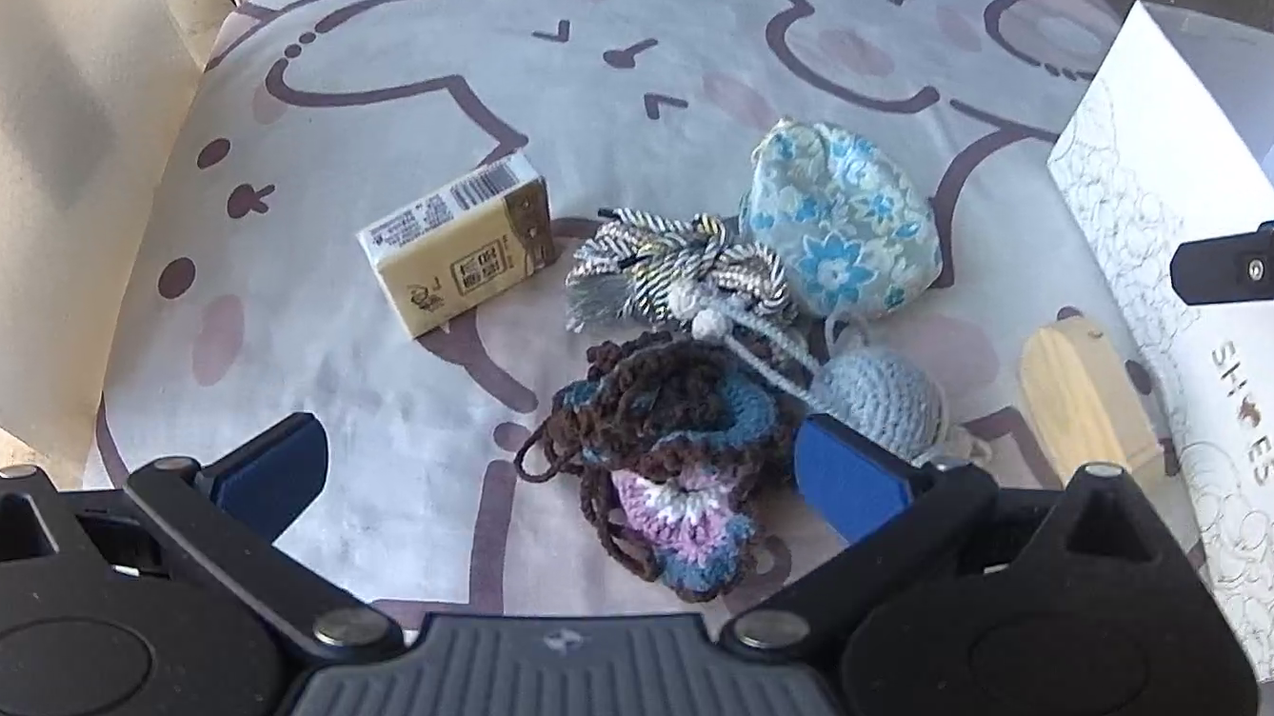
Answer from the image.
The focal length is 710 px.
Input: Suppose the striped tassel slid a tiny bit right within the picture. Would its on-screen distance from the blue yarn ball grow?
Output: no
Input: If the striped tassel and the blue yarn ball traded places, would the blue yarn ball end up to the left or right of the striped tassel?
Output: left
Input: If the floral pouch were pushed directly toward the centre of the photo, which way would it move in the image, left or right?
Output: left
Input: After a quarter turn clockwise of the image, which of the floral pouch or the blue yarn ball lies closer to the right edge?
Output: the floral pouch
